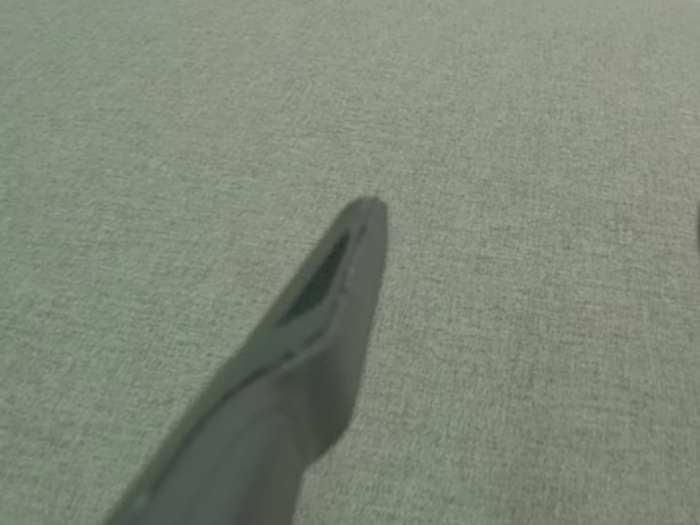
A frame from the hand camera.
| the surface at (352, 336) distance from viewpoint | 9.3 centimetres |
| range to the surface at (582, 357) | 21.7 centimetres |
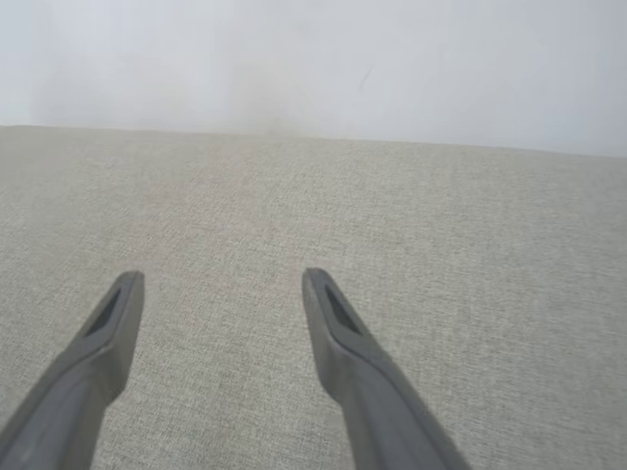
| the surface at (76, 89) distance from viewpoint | 60.0 centimetres |
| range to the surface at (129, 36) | 53.5 centimetres |
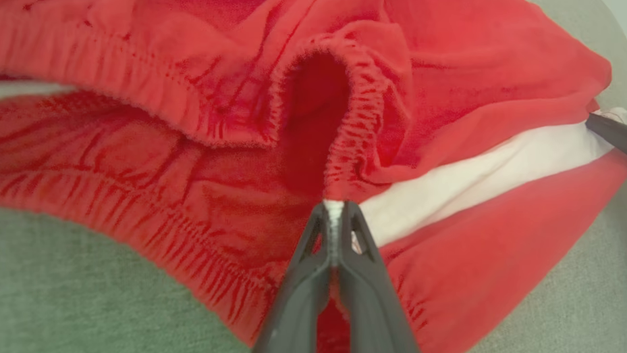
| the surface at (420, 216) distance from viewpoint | 14.3 centimetres |
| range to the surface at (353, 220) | 9.7 centimetres |
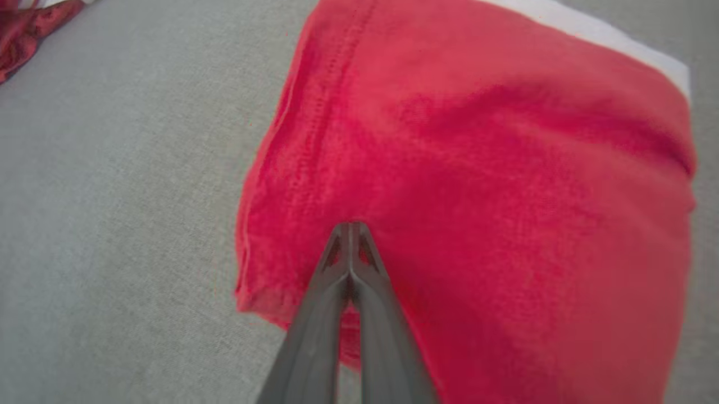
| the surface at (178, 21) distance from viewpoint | 20.2 centimetres |
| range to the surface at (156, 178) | 16.0 centimetres |
